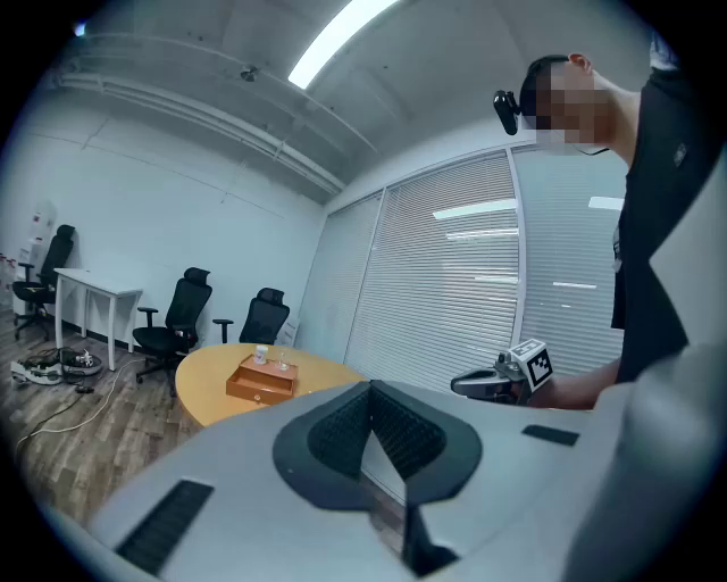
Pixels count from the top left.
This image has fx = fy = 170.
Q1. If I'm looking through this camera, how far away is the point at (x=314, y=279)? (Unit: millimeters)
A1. 2105 mm

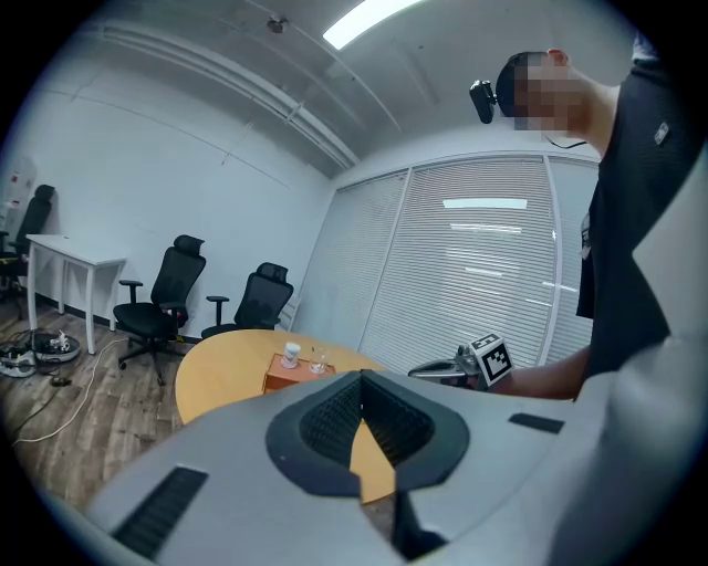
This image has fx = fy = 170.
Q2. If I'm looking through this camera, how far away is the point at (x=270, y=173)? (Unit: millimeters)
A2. 1689 mm

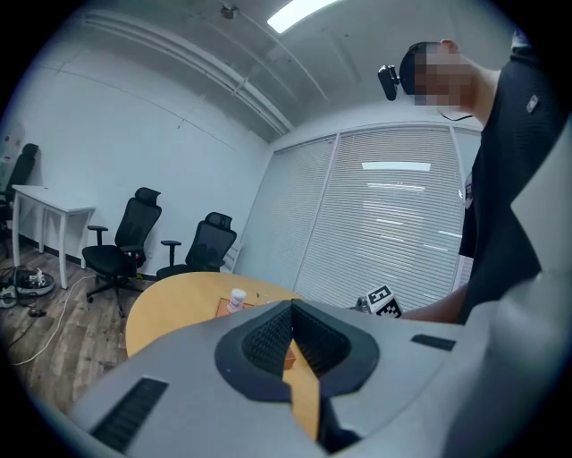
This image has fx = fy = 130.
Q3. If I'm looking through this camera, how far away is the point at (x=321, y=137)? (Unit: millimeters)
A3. 1372 mm

